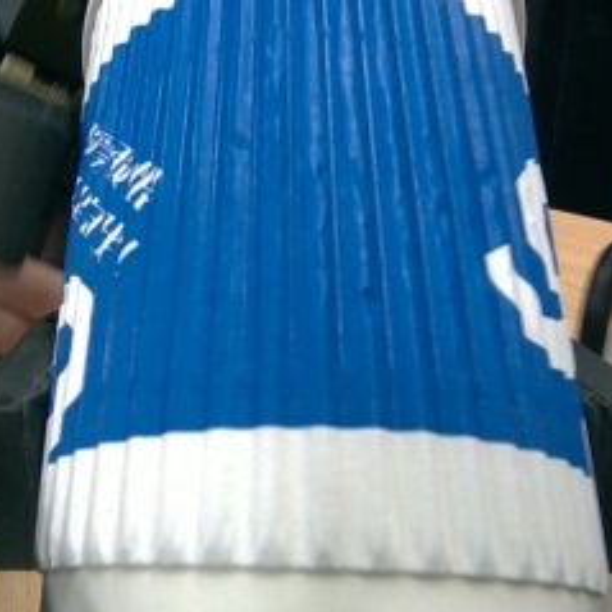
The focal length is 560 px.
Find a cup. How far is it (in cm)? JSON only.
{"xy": [311, 257], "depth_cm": 6.4}
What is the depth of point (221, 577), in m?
0.06
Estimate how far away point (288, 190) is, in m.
0.07
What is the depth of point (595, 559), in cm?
6.2
